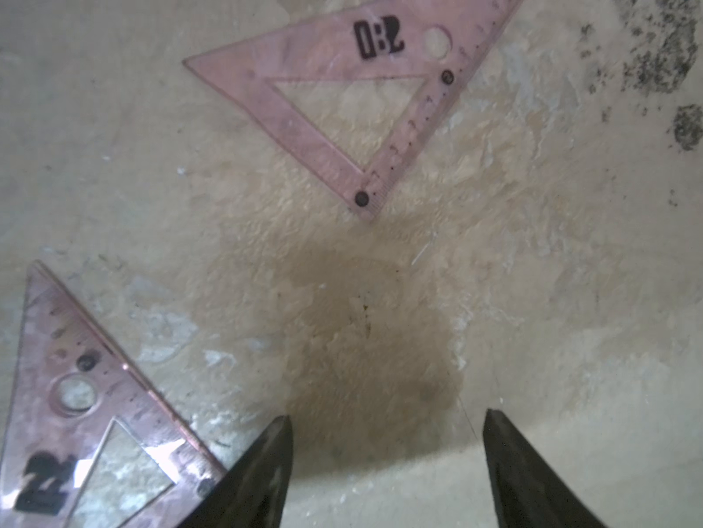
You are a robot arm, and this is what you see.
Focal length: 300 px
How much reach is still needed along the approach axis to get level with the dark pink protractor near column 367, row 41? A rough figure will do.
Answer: 5 centimetres
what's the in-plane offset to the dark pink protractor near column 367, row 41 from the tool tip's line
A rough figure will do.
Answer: 1 centimetre left, then 10 centimetres up
